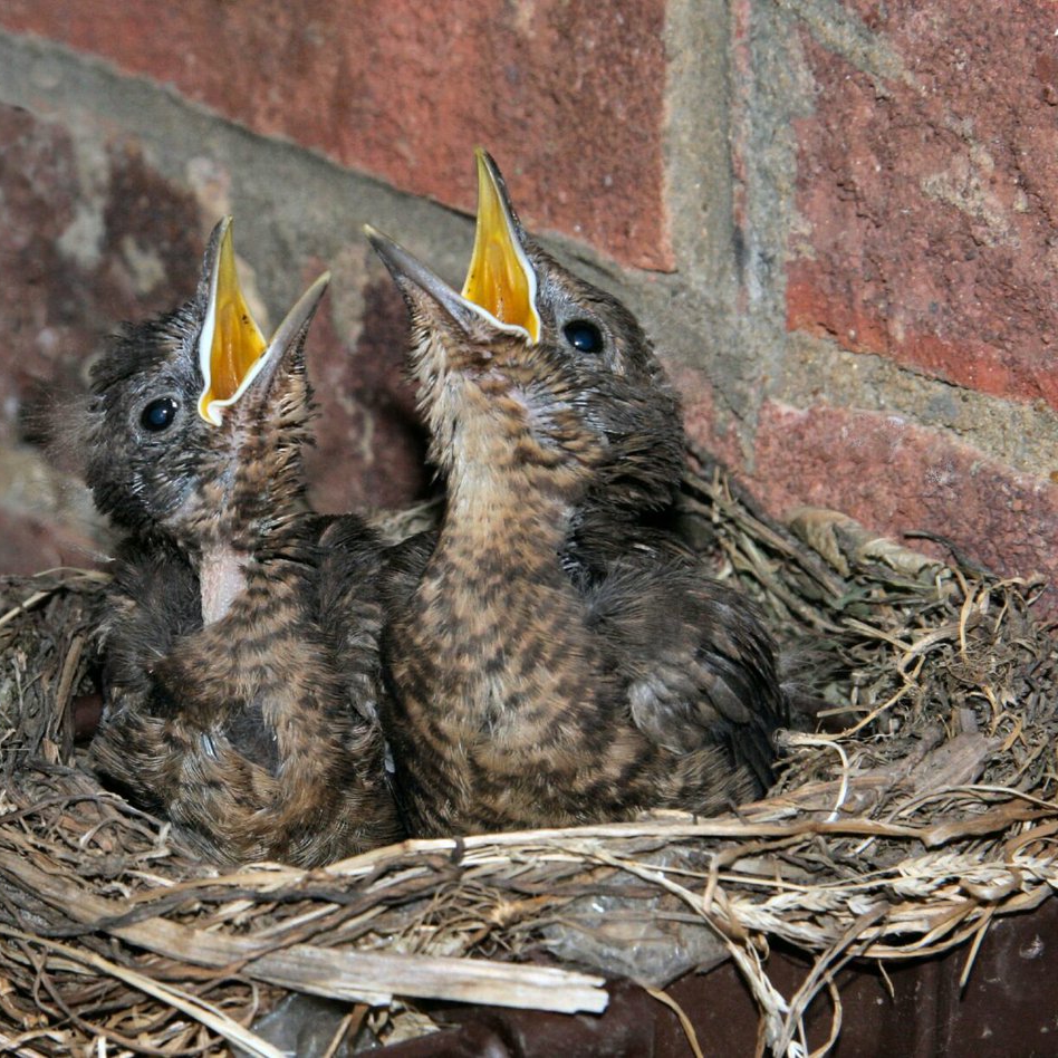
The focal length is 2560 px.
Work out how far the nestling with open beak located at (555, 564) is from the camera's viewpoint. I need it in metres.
0.361 m
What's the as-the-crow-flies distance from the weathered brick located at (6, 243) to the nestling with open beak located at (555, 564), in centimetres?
15.7 cm
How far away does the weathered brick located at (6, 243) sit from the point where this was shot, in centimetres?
47.3 cm
